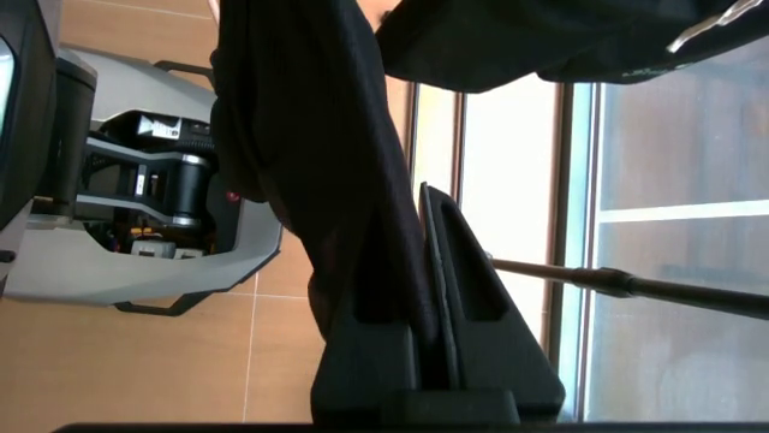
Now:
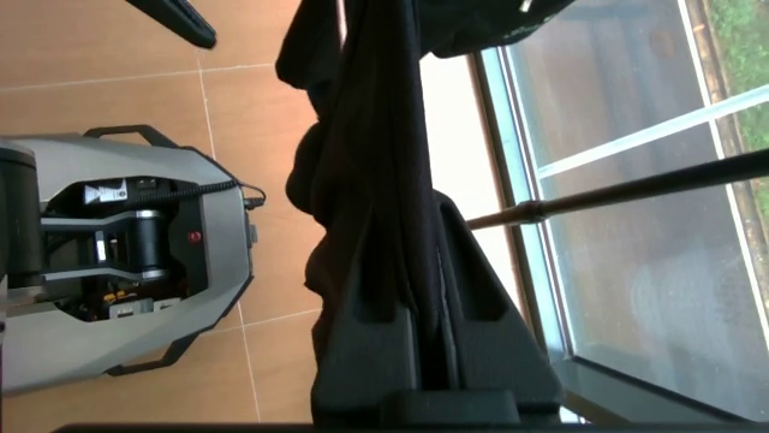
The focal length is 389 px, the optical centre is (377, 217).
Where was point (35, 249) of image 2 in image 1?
[71, 175]
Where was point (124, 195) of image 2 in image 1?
[176, 135]
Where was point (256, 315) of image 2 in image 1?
[270, 289]
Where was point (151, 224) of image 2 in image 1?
[195, 171]
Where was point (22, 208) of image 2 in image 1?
[70, 129]
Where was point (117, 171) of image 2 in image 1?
[175, 109]
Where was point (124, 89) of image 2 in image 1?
[203, 29]
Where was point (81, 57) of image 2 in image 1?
out of view
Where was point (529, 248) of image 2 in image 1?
[566, 298]
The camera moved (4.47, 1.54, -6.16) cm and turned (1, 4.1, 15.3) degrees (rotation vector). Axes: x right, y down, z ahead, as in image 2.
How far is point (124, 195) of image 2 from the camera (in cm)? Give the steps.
In image 1: (176, 135)
Lens distortion: small
Without the rotation = (176, 135) rotated by (-1, -4.1, -15.3) degrees = (126, 201)
Shift in y = 201 - 195 = 6 px, too small to triangulate
Depth ≈ 94.4 cm
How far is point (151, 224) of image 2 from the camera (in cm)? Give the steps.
In image 1: (195, 171)
Lens distortion: small
Without the rotation = (195, 171) rotated by (-1, -4.1, -15.3) degrees = (155, 231)
Shift in y = 231 - 224 = 7 px, too small to triangulate
Depth ≈ 95.4 cm
